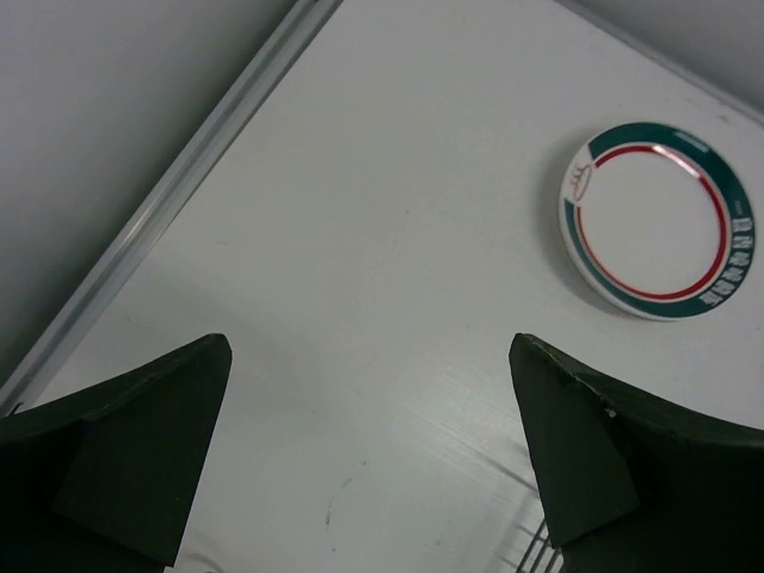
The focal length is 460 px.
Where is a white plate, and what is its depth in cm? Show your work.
Location: (657, 215)
Opposite edges: (610, 128), (702, 313)
Apparent size = √((702 − 610)² + (313 − 128)²) = 207 px
Actual size ≈ 20.2 cm
Depth = focal length × actual size ÷ apparent size = 460 × 20.2 ÷ 207 = 44.9 cm
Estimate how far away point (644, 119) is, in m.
0.490
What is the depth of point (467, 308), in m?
0.434
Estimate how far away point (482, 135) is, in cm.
47.1
